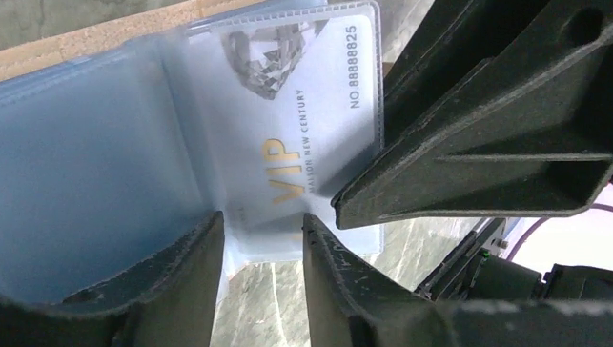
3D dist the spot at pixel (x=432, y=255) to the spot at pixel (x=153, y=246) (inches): 11
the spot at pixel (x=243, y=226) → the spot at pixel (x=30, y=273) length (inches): 3
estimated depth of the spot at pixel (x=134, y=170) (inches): 5
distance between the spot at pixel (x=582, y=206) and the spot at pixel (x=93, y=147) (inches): 6
